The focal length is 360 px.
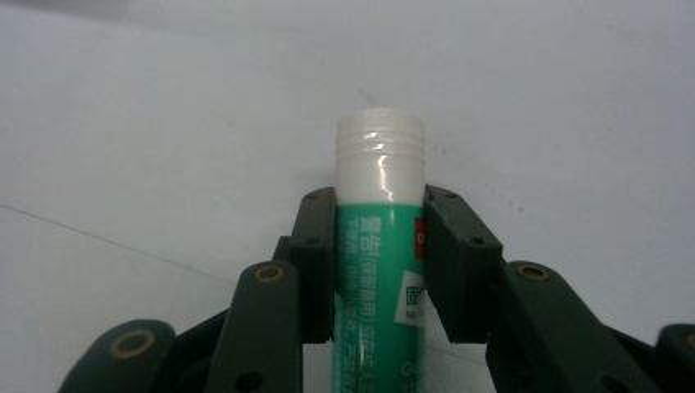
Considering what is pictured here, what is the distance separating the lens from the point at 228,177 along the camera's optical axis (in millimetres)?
143

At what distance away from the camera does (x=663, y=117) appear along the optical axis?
13.2 centimetres

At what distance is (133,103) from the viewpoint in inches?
6.14

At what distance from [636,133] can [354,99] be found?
10.7 cm

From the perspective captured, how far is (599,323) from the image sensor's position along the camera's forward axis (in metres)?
0.057

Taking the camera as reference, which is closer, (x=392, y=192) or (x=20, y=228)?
(x=392, y=192)

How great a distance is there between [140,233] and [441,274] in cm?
12.1

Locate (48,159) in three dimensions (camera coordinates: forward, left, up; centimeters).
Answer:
(15.4, 13.0, 1.6)

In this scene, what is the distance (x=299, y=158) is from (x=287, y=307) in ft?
0.289

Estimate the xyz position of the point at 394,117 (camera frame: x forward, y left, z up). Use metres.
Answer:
(0.091, -0.012, 0.020)

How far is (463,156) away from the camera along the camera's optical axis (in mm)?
136

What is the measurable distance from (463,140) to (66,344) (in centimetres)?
17.0

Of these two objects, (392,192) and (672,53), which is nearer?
(392,192)

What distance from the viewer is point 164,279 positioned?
13.6 cm

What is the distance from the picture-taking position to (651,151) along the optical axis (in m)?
0.129

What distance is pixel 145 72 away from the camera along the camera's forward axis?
0.159 meters

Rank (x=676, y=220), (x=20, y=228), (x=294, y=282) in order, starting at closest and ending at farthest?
(x=294, y=282), (x=676, y=220), (x=20, y=228)

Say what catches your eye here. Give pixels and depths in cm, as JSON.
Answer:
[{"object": "glue stick", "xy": [379, 203], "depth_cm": 8.8}]
